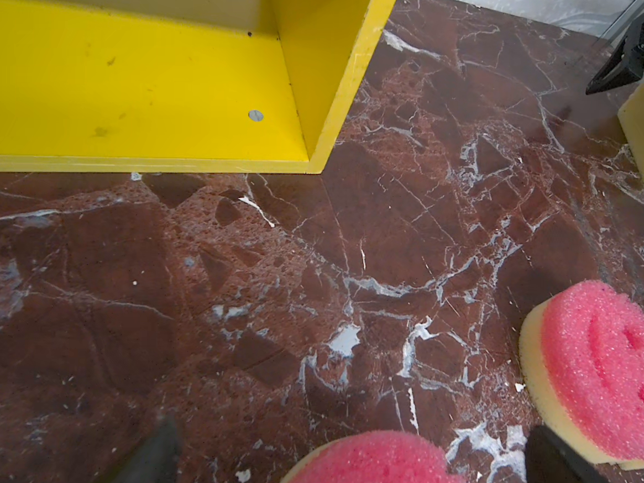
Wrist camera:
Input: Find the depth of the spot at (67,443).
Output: 16.1 cm
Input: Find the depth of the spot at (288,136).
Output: 25.4 cm
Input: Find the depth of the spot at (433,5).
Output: 42.9 cm
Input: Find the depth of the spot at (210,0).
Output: 29.2 cm
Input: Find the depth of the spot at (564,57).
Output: 48.0 cm
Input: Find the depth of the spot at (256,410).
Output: 18.4 cm
